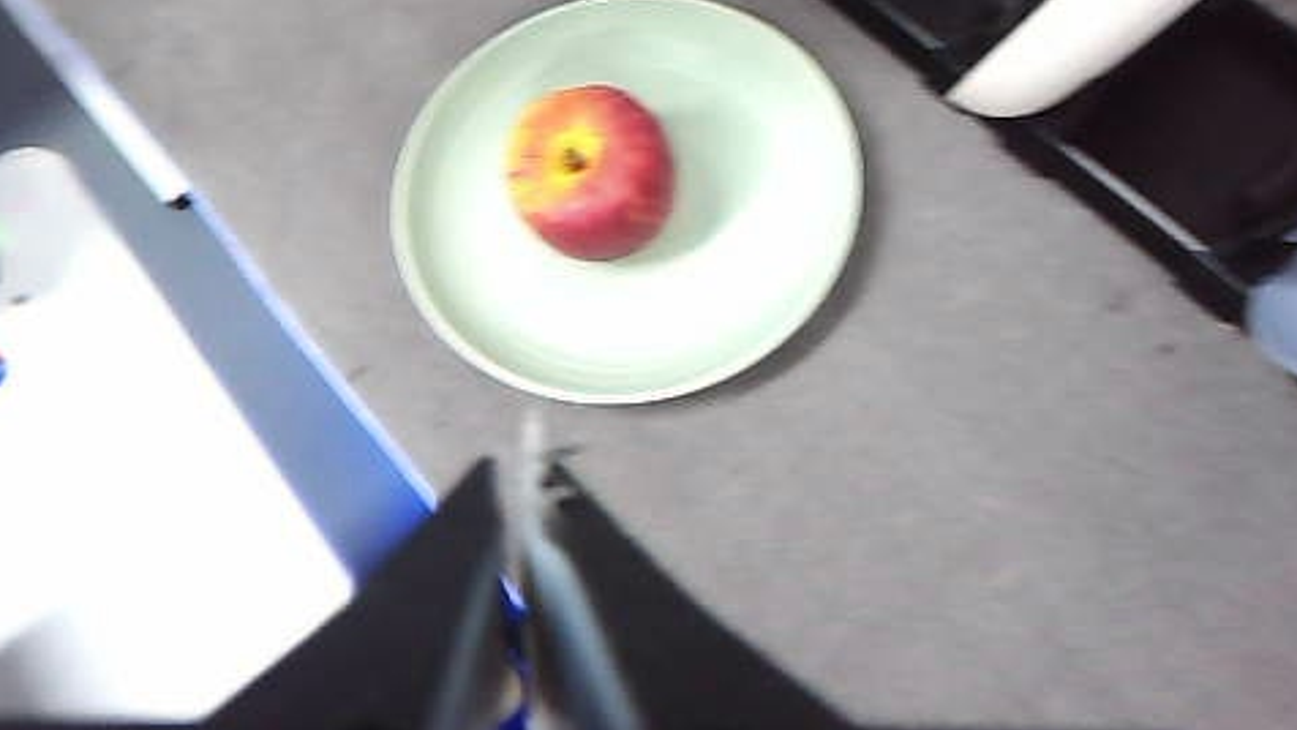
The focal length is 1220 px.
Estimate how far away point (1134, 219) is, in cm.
49.0
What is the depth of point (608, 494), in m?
0.500
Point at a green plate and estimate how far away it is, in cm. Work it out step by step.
Position in the image: (652, 325)
Edge pixels: (393, 197), (859, 197)
Apparent size = 859 - 393 = 466 px
Actual size ≈ 20.1 cm
Distance = focal length · actual size / apparent size = 1220 · 20.1 / 466 = 52.6 cm
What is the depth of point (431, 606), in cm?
9.5
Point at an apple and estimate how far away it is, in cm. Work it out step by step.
Position in the image: (587, 153)
Edge pixels: (591, 85), (591, 260)
Apparent size = 260 - 85 = 175 px
Actual size ≈ 7.2 cm
Distance = focal length · actual size / apparent size = 1220 · 7.2 / 175 = 50.2 cm
